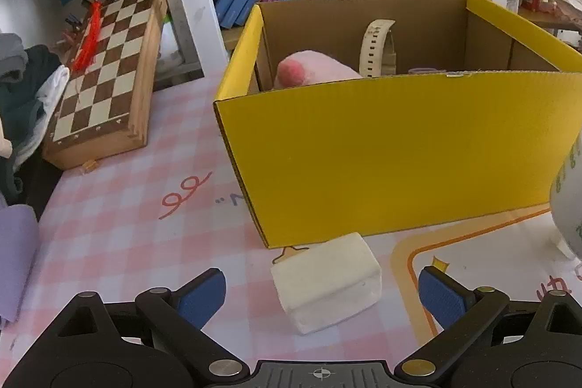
To drop the chessboard near <100, 117> out of the shot soonest, which way should the camera pan, right or left?
Right
Suppose a cable pulls the white eraser block near <328, 282> and the pink plush toy toward the lens at the same speed. Does the white eraser block near <328, 282> arrive first?
Yes
Which has less clearance from the photo's top edge, the pink plush toy or the white eraser block near <328, 282>?
The pink plush toy
